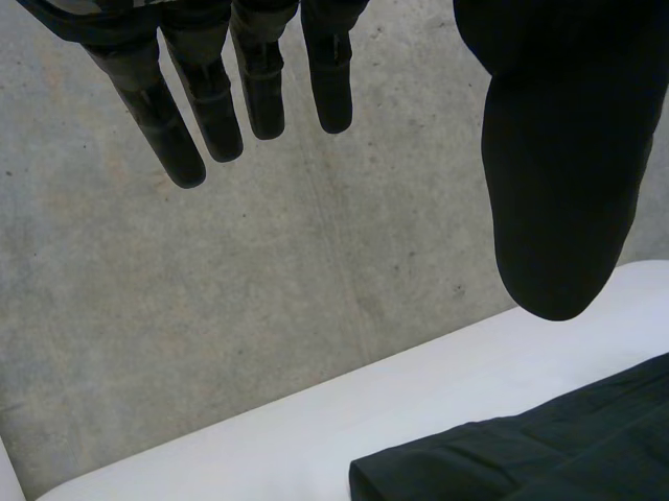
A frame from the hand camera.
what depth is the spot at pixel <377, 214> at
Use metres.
I'd estimate 0.741 meters.
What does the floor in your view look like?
It is a bare grey floor that looks like concrete, with some faint marks and specks.
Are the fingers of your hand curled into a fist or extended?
They are extended, with gaps between them.
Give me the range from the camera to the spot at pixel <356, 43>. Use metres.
Looks like 0.720 meters.
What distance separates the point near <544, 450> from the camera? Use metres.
Maybe 0.348 meters.
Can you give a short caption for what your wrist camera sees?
Black robot hand above a white surface with dark fabric
